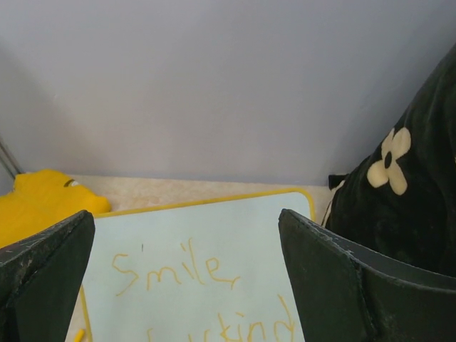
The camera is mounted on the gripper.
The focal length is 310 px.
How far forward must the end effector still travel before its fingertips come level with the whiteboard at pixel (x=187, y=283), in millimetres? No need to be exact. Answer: About 84 mm.
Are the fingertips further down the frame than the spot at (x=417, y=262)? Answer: No.
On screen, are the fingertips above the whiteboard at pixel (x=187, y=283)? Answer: Yes.
